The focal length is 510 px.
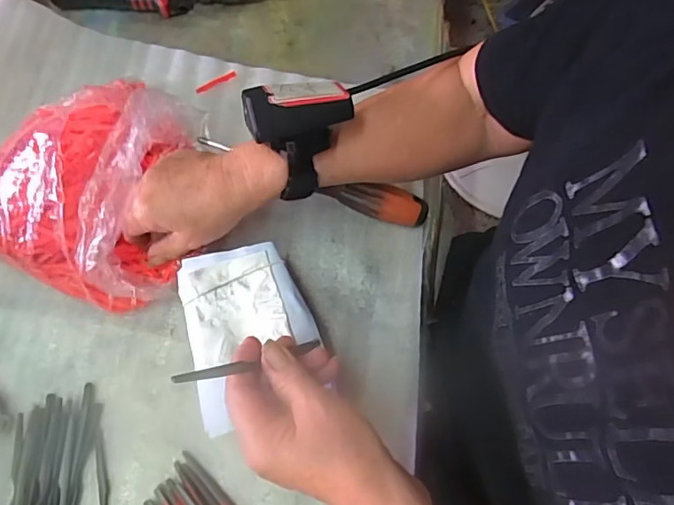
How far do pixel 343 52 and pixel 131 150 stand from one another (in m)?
0.274

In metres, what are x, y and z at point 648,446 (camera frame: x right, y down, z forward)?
(0.123, 0.077, 0.205)

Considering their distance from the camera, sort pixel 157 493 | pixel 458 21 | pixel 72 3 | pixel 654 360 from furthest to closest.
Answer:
pixel 458 21 > pixel 72 3 > pixel 157 493 > pixel 654 360

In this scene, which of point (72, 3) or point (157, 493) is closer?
point (157, 493)

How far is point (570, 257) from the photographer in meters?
0.252

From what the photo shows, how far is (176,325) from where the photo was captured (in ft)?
1.313

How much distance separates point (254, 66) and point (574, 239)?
0.390 meters

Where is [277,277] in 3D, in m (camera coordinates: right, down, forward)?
(-0.046, 0.019, 0.384)

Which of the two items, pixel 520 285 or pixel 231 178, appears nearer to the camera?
pixel 520 285

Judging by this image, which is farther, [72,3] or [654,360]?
[72,3]

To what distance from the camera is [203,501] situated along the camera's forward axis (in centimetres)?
35.6

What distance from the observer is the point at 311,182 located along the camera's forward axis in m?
0.373

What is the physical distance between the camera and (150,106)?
1.281 feet

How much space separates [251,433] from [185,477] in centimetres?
12.6

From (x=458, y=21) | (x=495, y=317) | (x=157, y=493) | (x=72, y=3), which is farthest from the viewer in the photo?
(x=458, y=21)

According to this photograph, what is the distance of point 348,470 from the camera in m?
0.261

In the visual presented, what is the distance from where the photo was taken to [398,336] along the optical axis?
0.414 metres

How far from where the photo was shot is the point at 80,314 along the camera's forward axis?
412mm

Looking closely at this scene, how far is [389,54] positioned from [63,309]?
1.331 ft

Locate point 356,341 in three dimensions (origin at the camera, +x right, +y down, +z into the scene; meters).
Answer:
(0.016, 0.072, 0.413)

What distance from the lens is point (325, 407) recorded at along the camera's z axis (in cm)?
27.8

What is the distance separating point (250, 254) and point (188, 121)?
13.2 centimetres

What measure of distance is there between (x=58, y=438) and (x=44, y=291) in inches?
4.83
